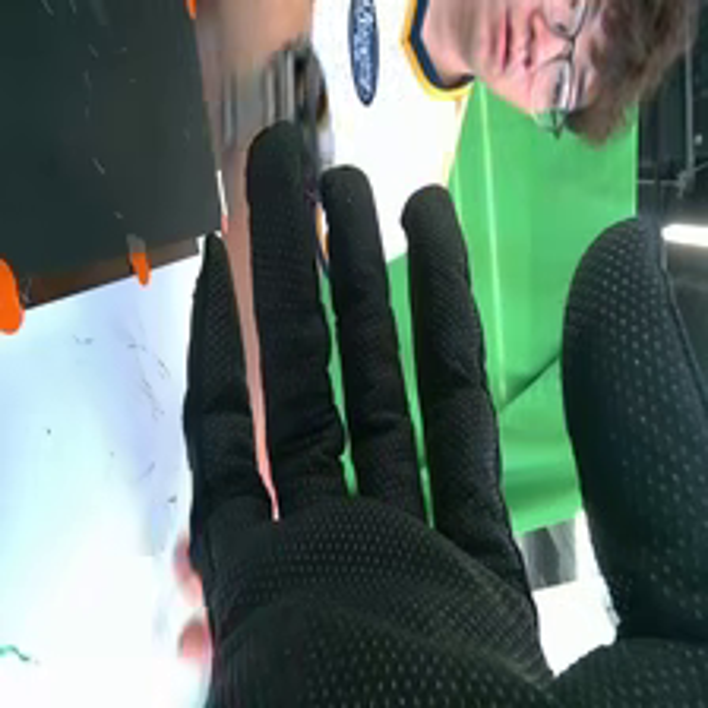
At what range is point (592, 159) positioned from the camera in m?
1.344

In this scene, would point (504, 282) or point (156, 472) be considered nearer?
point (156, 472)

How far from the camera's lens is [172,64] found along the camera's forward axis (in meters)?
0.281

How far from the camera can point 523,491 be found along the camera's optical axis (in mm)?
1563

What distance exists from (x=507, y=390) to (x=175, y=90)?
4.859 ft

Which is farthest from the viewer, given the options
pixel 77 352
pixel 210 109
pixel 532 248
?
pixel 532 248

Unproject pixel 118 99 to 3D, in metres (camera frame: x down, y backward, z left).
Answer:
(-0.087, -0.218, 0.147)

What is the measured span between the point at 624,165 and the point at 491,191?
1.614 ft

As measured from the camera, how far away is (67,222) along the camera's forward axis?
177 millimetres

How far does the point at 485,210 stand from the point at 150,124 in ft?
4.457

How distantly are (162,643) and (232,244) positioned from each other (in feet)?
0.756

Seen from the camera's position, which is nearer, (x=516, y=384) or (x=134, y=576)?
(x=134, y=576)

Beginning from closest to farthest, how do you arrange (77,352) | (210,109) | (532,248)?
(77,352) → (210,109) → (532,248)

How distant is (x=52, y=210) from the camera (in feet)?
0.555

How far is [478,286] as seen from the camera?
4.811 ft

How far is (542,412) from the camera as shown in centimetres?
151.2

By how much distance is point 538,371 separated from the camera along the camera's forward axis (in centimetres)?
149.2

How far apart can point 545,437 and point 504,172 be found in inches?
26.03

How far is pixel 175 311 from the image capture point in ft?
0.839

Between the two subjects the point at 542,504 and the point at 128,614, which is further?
the point at 542,504

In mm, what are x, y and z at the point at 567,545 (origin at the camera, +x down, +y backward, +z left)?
(1096, -3561, -2109)

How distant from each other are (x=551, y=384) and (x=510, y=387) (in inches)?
6.53

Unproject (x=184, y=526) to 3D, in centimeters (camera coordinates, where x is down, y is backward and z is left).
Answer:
(6.7, -24.2, 11.7)
